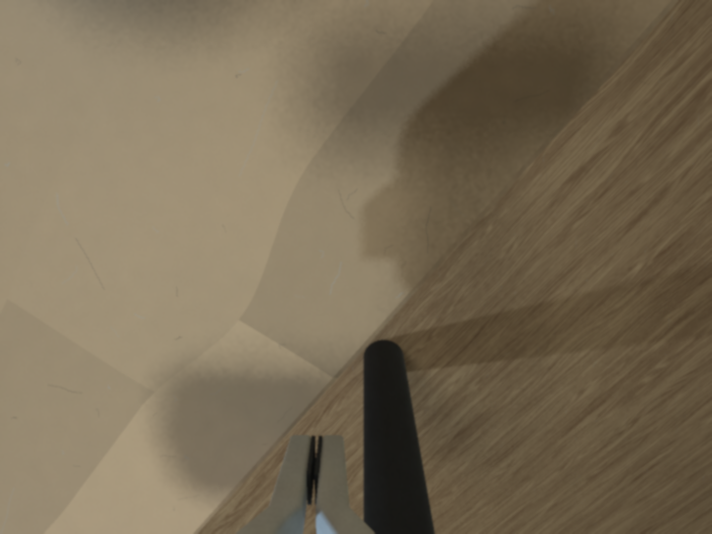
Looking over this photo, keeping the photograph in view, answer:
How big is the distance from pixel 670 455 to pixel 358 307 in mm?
1236

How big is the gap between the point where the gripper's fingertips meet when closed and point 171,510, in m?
0.06

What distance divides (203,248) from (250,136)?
0.106ft

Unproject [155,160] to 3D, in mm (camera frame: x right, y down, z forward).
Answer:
(-50, -26, 100)

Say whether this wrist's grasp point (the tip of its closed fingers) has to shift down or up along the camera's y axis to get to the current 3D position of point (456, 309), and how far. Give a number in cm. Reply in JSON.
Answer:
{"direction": "down", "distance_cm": 3.4}

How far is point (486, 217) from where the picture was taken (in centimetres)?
79.2

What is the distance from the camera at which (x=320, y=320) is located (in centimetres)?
11.4

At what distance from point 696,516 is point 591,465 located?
342 millimetres

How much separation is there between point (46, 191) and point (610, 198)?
2.910ft

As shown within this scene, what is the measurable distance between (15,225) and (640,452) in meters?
1.25

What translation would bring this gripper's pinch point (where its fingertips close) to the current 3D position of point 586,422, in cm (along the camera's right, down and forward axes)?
(55.5, 31.1, 82.9)

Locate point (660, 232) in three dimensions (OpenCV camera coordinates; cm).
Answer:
(59.9, -6.7, 79.7)

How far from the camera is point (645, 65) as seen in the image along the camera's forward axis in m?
0.70

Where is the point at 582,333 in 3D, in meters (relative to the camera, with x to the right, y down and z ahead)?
(0.490, 0.144, 0.873)

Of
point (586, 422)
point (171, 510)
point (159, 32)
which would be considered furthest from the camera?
point (586, 422)

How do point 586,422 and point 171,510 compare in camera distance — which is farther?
point 586,422

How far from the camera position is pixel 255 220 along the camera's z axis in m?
0.10

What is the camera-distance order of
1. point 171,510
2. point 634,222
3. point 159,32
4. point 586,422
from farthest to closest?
point 586,422, point 634,222, point 171,510, point 159,32

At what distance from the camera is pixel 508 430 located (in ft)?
3.16

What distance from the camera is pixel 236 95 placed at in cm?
9.5

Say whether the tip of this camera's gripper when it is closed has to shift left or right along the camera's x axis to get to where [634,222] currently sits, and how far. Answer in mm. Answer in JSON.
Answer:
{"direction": "right", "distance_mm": 556}

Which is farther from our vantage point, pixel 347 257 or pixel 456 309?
pixel 456 309

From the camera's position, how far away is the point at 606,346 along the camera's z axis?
34.76 inches

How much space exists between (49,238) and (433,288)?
0.78 m

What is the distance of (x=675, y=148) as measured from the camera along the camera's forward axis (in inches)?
29.29

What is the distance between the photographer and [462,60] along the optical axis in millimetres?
92
